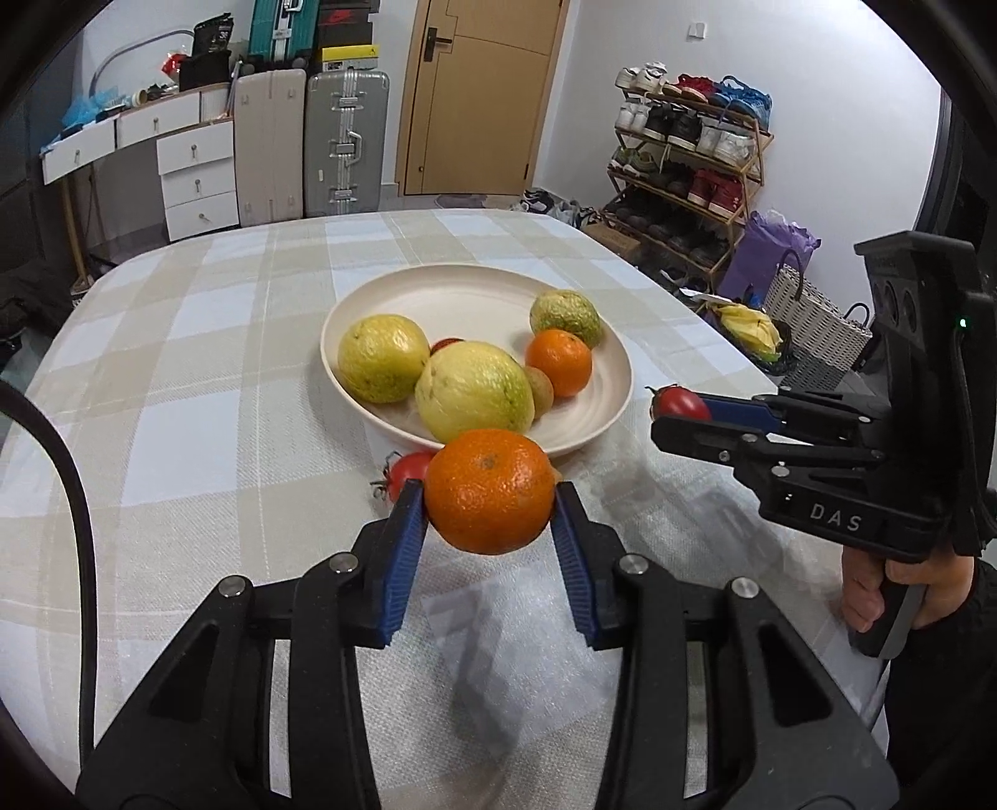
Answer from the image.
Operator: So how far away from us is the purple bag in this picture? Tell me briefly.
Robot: 1.029 m, roughly.
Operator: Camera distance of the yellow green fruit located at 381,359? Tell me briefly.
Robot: 0.178 m from the camera.
